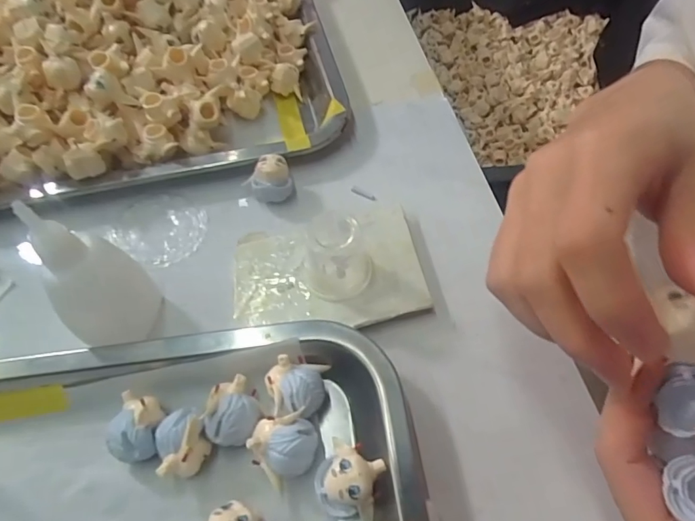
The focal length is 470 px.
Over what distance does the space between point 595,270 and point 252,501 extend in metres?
0.166

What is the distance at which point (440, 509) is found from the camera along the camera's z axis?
0.663 feet

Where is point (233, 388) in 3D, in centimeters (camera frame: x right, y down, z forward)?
(-5.2, 5.8, 21.4)

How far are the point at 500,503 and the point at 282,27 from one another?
1.113 feet

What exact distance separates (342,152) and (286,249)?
89 millimetres

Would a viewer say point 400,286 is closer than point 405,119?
Yes

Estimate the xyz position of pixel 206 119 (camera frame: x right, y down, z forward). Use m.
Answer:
(-0.089, -0.090, 0.298)

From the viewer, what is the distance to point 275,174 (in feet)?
0.915

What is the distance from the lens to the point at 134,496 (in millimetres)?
205

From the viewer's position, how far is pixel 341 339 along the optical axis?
0.224 m

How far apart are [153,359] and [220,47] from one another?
0.758 feet

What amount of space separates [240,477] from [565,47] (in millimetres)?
715

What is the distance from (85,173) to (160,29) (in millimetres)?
117

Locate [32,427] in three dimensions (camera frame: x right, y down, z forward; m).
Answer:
(-0.150, 0.080, 0.223)

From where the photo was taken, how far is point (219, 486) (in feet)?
0.675

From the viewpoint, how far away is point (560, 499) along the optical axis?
207 mm

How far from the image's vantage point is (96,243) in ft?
0.690

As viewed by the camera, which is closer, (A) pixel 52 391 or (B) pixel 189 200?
(A) pixel 52 391

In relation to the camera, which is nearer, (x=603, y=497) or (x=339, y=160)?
(x=603, y=497)

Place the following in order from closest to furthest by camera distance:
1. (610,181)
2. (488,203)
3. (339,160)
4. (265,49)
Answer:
1. (610,181)
2. (488,203)
3. (339,160)
4. (265,49)

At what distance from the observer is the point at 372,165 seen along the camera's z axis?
30.8 centimetres

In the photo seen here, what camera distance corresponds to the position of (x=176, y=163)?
0.948 ft

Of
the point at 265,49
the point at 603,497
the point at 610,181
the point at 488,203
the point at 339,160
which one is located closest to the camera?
the point at 610,181
